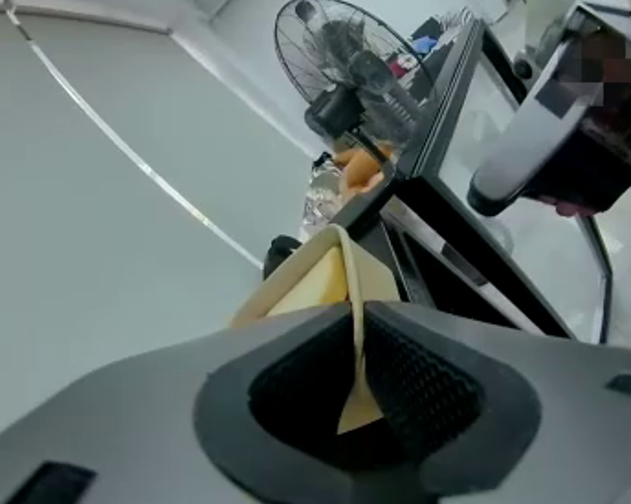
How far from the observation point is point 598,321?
2.339 feet

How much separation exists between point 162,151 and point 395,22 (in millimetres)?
3147

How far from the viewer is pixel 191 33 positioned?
1.992 m

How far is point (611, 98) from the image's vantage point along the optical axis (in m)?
0.084

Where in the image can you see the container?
(310, 273)

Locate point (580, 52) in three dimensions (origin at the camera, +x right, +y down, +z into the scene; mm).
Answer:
(147, -101, 83)

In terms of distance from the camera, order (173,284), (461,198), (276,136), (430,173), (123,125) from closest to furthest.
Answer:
(430,173) → (461,198) → (173,284) → (123,125) → (276,136)

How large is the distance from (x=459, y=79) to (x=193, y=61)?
264.2cm

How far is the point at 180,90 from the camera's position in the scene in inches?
62.21

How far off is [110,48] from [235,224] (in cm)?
131.4

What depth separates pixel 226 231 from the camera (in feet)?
4.019

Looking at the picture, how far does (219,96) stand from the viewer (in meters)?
2.021

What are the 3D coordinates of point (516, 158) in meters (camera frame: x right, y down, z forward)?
(0.110, -0.046, 0.121)

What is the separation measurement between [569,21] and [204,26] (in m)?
3.294

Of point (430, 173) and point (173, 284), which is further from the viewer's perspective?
point (173, 284)

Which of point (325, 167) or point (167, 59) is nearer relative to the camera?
point (167, 59)

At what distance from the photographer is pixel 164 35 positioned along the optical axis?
184.3 cm

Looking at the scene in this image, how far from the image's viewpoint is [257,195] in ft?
5.273
